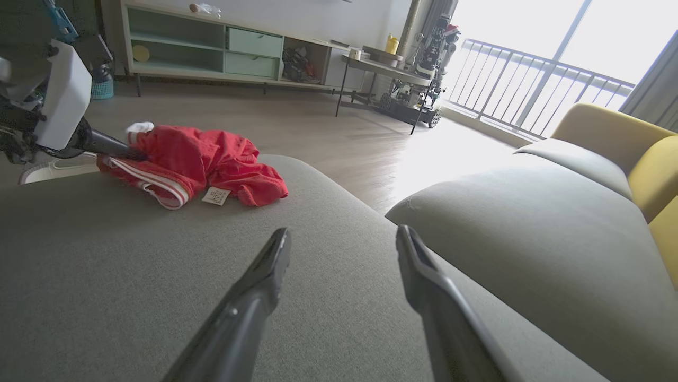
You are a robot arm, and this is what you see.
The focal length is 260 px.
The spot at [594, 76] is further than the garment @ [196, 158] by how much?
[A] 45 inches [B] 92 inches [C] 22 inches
[B]
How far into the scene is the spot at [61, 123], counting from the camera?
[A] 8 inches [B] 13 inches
[A]
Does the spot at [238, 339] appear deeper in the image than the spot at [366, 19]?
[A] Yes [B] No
[B]
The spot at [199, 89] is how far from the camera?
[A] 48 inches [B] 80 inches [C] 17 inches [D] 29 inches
[B]
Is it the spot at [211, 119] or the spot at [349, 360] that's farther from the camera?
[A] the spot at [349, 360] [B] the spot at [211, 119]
[B]
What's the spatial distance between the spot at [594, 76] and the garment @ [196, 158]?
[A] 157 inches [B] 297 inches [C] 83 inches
[A]
